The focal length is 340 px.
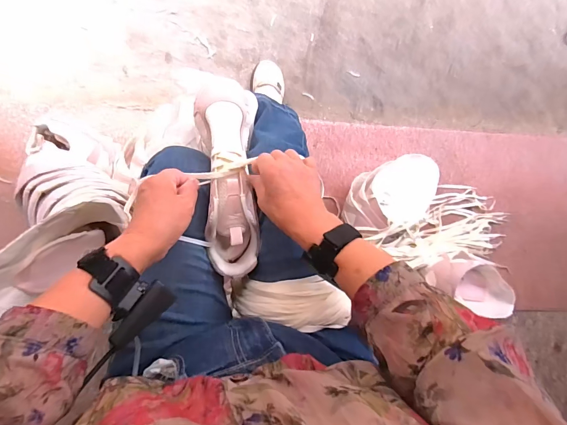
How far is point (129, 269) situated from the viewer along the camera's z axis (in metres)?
0.306

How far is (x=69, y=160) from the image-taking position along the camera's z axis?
0.606 metres

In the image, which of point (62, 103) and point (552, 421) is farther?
point (62, 103)

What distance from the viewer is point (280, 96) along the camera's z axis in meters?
0.847

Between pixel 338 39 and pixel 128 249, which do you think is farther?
pixel 338 39

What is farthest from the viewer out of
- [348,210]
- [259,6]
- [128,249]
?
[259,6]

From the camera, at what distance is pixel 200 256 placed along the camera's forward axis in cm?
43.7

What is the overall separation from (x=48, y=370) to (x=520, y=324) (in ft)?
3.856

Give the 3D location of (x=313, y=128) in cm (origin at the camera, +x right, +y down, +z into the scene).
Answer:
(7.9, -22.7, 90.8)

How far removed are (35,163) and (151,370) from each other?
1.419ft

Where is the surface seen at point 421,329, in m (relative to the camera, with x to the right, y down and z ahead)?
(0.110, 0.094, 0.273)

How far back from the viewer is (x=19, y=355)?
0.238 metres

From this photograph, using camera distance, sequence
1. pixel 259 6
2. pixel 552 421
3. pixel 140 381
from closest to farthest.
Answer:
1. pixel 552 421
2. pixel 140 381
3. pixel 259 6

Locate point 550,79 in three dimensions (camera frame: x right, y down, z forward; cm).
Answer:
(80.5, -40.4, 102.9)

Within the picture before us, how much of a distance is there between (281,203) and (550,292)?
1.059 metres

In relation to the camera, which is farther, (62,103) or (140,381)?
(62,103)

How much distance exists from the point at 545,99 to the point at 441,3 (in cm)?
42.6

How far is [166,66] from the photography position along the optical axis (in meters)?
0.888

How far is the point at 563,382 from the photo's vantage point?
41.54 inches

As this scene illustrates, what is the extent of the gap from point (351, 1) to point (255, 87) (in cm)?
41.0

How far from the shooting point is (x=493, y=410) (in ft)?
0.746

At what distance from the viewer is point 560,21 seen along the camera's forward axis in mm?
1074

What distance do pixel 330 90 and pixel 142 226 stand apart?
0.753 metres
